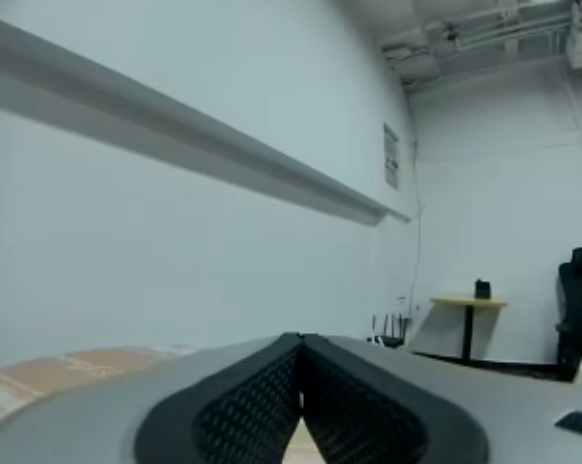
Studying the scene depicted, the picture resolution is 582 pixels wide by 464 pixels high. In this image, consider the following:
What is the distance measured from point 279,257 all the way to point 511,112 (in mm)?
2503

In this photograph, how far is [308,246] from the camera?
1568 mm

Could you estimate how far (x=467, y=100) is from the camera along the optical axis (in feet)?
7.758

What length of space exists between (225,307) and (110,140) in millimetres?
737

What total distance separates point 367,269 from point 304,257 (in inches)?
31.22

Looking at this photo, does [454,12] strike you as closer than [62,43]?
No

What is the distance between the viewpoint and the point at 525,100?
80.14 inches

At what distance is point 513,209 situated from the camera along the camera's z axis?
2.126m

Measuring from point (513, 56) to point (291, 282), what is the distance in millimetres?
2922

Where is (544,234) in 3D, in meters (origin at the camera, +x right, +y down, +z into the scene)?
(2.100, 0.084, 1.963)

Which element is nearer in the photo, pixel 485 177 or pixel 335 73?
pixel 335 73

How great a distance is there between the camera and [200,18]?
2.682 ft

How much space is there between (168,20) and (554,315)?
3108mm

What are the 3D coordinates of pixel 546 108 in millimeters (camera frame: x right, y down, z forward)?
(2289, -1037, 1922)

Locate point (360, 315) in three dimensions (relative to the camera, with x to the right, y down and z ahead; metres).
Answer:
(0.491, 0.607, 2.044)

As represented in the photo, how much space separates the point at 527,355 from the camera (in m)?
1.972

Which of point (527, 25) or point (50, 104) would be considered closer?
point (50, 104)

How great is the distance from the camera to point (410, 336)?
2609 millimetres

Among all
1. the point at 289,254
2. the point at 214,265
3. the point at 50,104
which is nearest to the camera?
the point at 50,104

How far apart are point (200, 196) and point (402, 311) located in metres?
2.174

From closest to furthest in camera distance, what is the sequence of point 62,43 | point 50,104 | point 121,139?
point 62,43 < point 50,104 < point 121,139

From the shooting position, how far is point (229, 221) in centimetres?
115.3

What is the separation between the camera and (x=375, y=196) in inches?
74.96
